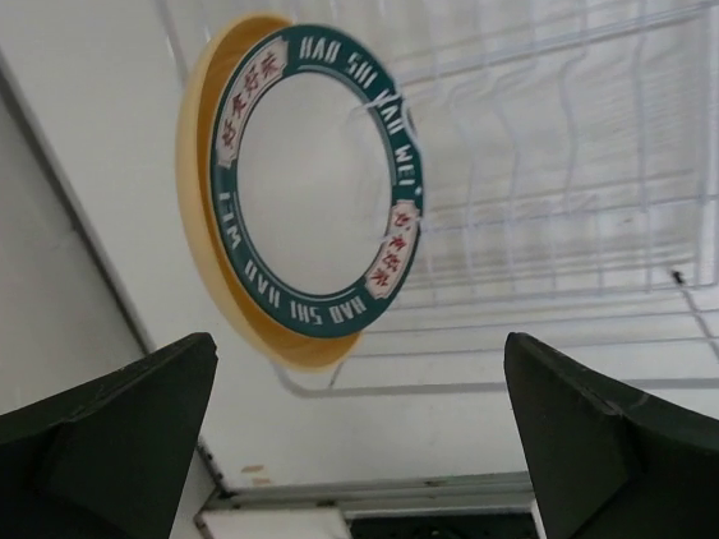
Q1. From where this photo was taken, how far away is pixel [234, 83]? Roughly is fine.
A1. 241 mm

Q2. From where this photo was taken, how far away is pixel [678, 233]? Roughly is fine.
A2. 336 mm

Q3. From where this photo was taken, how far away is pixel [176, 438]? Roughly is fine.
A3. 124 mm

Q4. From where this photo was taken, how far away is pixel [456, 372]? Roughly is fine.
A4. 431 mm

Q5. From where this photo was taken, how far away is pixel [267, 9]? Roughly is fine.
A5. 368 mm

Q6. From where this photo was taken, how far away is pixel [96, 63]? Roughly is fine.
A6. 427 mm

